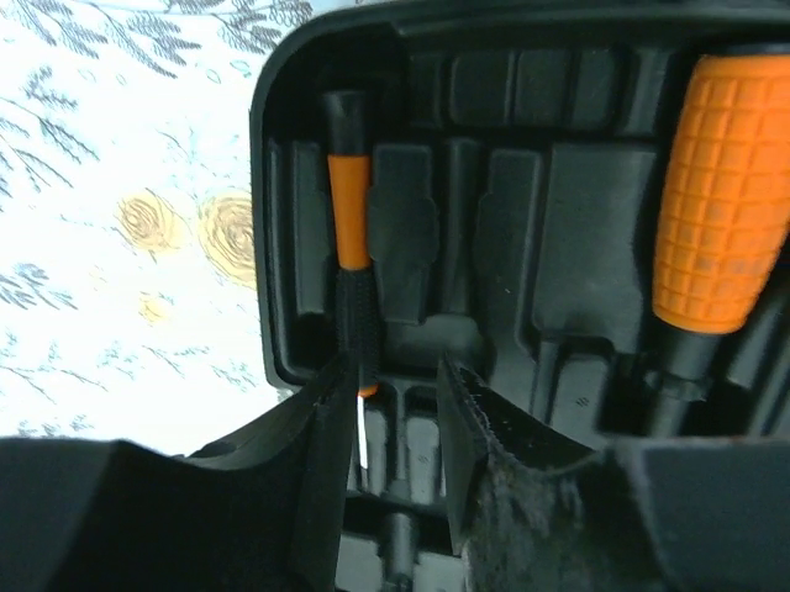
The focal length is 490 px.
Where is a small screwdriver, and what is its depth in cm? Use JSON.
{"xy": [343, 107], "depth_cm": 11.9}
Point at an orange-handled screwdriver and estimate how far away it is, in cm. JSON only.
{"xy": [725, 202], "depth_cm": 10.3}
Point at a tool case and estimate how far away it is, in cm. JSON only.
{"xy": [525, 116], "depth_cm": 11.5}
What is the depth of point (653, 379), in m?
0.134
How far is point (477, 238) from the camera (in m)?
0.124
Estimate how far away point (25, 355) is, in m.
0.232
